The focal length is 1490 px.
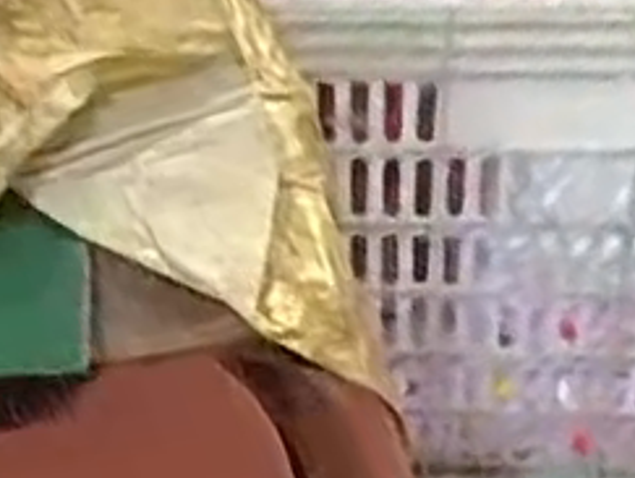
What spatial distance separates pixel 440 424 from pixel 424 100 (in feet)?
0.983

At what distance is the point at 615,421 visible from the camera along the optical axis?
1104 millimetres

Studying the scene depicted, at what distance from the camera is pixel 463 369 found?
106.6cm

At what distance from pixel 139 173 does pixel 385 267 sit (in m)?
0.483

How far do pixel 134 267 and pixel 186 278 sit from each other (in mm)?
18

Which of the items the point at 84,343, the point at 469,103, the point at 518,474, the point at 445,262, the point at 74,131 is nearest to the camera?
the point at 84,343

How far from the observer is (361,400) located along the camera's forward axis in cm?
49.3

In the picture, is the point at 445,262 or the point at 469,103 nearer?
the point at 469,103

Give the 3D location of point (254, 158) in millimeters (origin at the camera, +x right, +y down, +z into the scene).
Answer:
(-22, -29, 532)

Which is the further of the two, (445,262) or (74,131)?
(445,262)

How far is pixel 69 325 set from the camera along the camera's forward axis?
46.8cm

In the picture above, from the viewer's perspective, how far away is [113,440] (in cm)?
47.0

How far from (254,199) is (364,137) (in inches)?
15.90

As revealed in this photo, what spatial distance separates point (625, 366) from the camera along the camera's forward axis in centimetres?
106.3

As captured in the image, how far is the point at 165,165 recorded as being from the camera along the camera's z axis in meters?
0.521

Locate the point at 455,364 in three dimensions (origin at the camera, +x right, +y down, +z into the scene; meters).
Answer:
(0.097, 0.089, 1.059)

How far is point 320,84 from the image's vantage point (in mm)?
877

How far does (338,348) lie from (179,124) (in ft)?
0.357

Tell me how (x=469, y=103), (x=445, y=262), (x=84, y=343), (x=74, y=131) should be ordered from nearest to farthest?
(x=84, y=343) < (x=74, y=131) < (x=469, y=103) < (x=445, y=262)

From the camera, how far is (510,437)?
1111 millimetres

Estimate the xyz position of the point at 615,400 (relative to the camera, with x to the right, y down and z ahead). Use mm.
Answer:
(214, 117, 1089)

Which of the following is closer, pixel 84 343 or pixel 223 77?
pixel 84 343

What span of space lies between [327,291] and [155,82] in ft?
0.376
